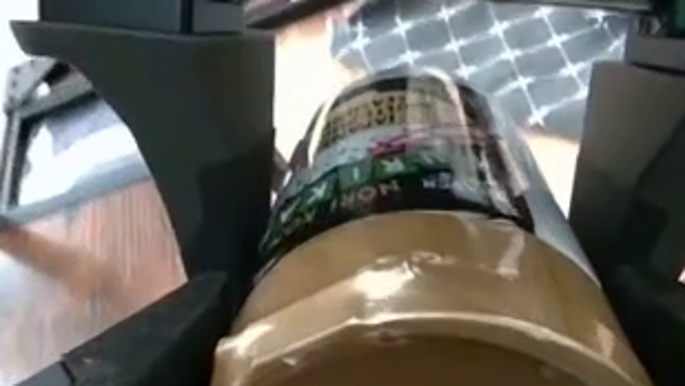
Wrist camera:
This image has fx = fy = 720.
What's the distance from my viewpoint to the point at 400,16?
57.0 cm
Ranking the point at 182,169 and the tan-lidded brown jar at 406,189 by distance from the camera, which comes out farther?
The point at 182,169
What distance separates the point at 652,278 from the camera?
9.7 cm
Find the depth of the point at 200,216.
12.2 cm
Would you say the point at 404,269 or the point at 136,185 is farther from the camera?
The point at 136,185
